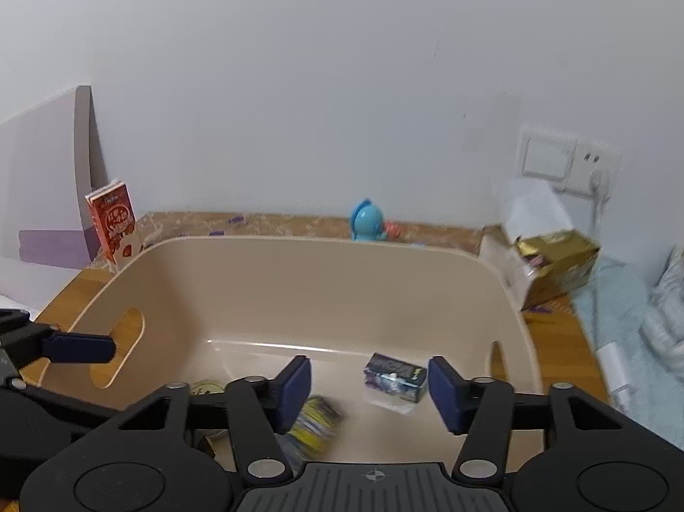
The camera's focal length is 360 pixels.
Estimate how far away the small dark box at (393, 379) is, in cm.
30.2
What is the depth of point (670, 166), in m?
0.426
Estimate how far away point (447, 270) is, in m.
0.275
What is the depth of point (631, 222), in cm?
49.8
